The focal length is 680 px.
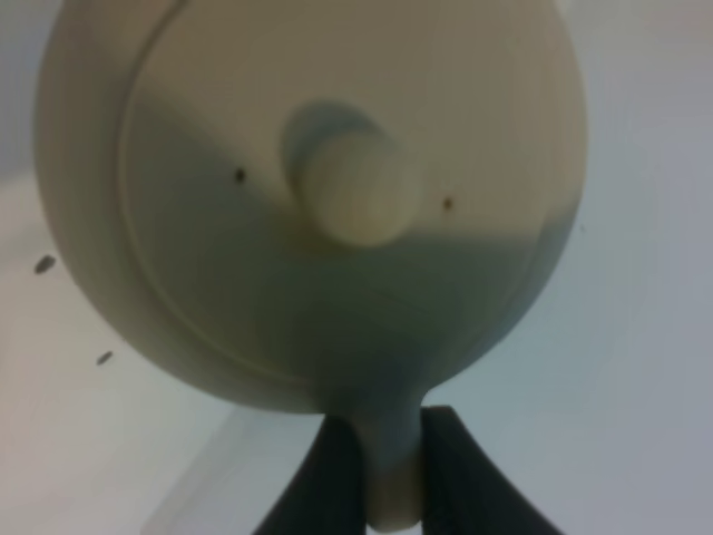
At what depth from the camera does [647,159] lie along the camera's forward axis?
0.365 meters

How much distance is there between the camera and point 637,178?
0.370m

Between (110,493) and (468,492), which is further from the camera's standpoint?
(110,493)

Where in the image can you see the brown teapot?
[313,223]

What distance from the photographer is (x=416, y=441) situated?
4.31 inches

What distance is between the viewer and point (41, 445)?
1.067 ft

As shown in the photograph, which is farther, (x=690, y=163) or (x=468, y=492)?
(x=690, y=163)

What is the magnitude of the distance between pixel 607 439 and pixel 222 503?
0.930 feet

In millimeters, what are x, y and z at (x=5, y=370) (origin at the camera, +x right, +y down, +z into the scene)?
(-134, 39, 260)

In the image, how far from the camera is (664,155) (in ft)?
1.182

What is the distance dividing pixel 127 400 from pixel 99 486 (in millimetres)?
93

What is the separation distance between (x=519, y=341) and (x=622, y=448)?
3.60 inches

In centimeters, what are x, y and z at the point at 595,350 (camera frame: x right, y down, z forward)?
(14.2, 4.9, 40.9)

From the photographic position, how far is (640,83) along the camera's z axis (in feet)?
1.181

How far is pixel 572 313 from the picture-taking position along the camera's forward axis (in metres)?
0.405

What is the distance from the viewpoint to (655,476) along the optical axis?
0.420m
